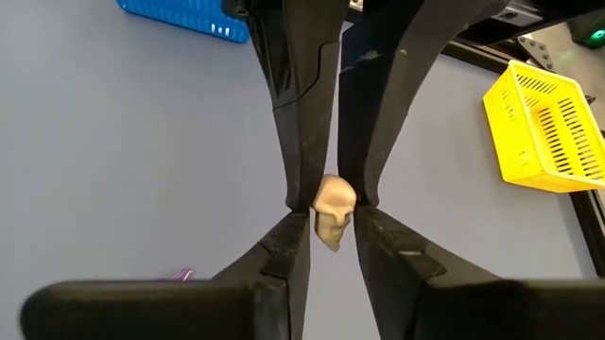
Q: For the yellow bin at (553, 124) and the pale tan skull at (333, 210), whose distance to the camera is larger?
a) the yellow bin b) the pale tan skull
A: a
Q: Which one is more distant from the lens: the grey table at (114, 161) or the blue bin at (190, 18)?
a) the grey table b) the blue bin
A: b
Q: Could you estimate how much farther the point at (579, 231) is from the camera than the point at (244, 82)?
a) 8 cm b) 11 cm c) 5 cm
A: c
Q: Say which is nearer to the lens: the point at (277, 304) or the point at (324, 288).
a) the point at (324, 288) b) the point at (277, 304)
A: b
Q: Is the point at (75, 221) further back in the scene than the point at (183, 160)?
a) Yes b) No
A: b
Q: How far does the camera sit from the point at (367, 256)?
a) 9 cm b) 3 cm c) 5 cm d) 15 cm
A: a
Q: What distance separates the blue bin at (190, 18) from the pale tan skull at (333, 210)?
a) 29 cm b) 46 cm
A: a
